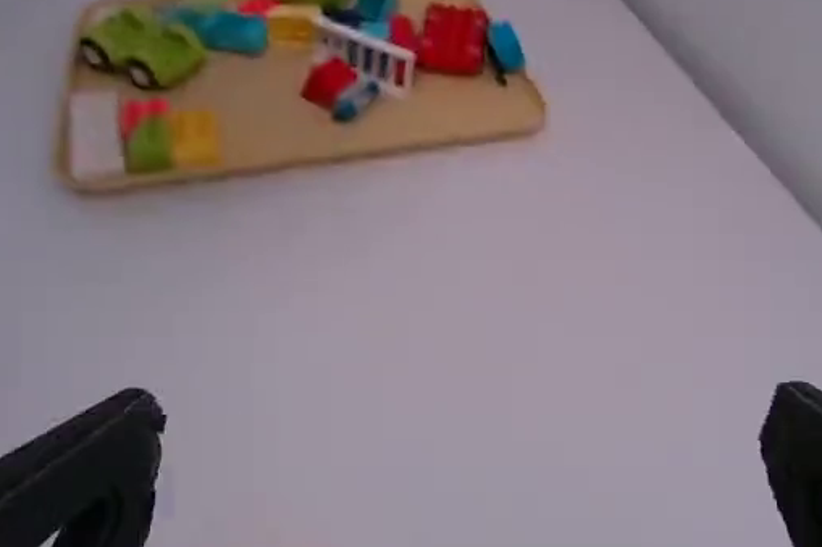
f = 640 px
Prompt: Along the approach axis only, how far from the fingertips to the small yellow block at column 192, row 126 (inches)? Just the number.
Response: 14.6

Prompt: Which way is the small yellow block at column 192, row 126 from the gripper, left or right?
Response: left

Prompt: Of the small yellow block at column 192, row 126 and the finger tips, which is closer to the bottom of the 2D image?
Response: the finger tips

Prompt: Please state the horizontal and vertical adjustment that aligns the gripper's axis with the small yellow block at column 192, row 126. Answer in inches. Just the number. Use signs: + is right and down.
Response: -7.9, 3.5

